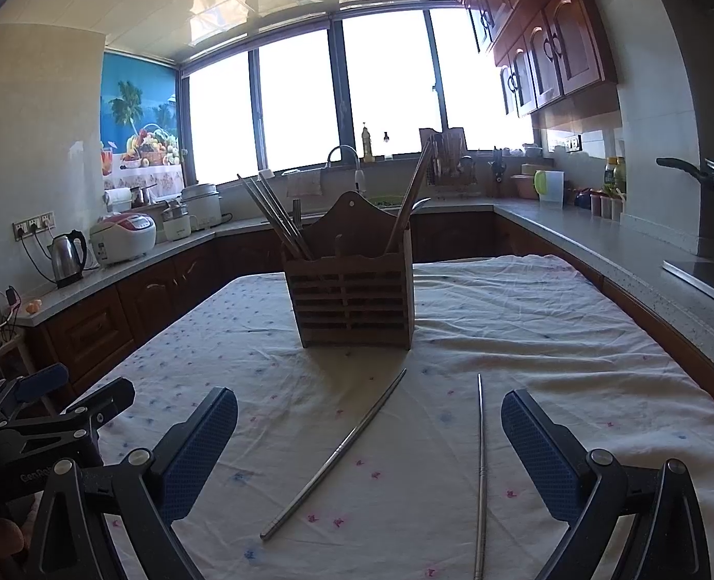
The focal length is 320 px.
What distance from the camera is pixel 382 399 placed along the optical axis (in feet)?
0.940

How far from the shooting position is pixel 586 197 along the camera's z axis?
1073 millimetres

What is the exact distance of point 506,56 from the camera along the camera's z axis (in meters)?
1.294

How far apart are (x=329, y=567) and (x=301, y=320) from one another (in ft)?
0.969

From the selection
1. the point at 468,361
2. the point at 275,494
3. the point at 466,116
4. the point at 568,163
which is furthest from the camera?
the point at 466,116

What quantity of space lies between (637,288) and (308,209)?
1.890m

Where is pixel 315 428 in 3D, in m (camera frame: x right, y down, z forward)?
(-0.037, 0.122, 0.260)

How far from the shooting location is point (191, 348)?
43.3 centimetres

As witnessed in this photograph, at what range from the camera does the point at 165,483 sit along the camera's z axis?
0.058 m

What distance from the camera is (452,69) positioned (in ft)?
5.620

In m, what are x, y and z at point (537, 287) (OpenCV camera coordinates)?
(0.311, -0.005, 0.487)

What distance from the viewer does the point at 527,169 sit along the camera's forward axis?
1528mm

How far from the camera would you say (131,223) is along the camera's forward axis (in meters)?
1.118

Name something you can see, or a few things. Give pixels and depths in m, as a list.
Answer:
- slanted chopstick [335,457]: 0.224 m
- straight chopstick [482,480]: 0.181 m
- wooden utensil holder [356,300]: 0.369 m
- cloth-covered counter [541,315]: 0.393 m

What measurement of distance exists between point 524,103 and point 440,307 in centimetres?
148.8

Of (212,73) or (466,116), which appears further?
(212,73)

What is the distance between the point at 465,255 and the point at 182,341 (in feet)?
4.076

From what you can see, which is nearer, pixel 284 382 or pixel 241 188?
pixel 284 382
